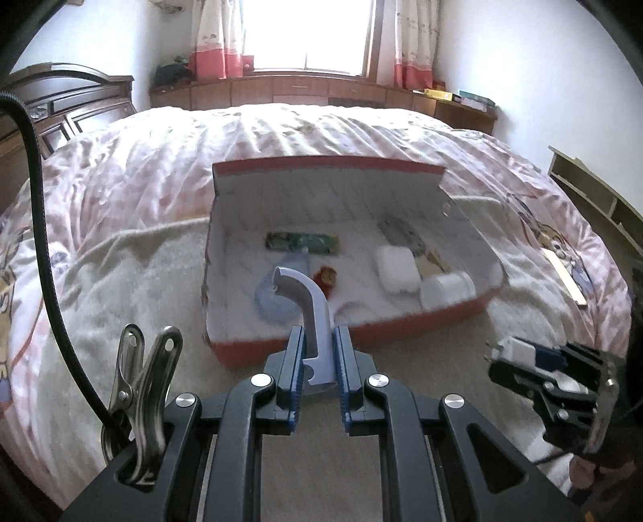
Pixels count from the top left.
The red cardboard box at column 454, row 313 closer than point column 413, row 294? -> Yes
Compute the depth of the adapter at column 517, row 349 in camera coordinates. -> 0.130 meters
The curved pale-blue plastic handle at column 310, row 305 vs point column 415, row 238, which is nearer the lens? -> The curved pale-blue plastic handle at column 310, row 305
